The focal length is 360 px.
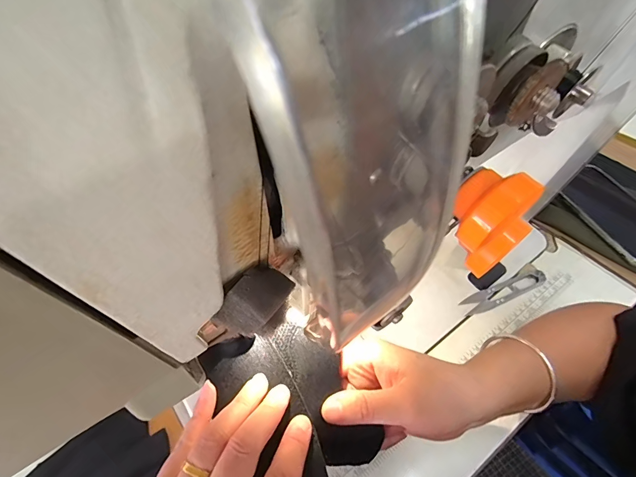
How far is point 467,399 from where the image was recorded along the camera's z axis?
0.24 m

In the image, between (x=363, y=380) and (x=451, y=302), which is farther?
(x=451, y=302)

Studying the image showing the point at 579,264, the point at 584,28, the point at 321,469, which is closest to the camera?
the point at 584,28

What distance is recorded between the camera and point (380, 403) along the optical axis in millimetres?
230

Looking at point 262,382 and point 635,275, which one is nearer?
point 262,382

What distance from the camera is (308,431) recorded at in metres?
0.23

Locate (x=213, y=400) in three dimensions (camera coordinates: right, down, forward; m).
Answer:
(-0.067, 0.104, 0.232)

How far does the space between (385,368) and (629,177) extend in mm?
538

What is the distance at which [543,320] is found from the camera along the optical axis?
349 millimetres

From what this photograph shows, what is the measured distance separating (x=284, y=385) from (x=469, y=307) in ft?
1.01

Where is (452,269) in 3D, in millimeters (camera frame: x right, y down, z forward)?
(180, 41, 481)

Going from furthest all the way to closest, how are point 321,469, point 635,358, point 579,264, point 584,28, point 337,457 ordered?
point 579,264, point 635,358, point 337,457, point 321,469, point 584,28

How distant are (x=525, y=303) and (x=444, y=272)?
0.340 ft

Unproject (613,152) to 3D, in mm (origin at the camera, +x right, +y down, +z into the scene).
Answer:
(482, -140, 588)

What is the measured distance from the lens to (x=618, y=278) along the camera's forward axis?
0.46m

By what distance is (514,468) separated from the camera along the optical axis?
47.9 centimetres

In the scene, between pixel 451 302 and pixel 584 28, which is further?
pixel 451 302

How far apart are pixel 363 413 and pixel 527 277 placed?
0.35 m

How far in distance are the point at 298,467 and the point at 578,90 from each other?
0.22 m

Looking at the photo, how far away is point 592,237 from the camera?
0.48m

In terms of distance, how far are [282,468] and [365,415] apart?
6.3cm

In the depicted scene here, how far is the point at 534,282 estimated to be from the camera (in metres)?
0.47

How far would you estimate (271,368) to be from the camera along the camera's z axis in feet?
0.81
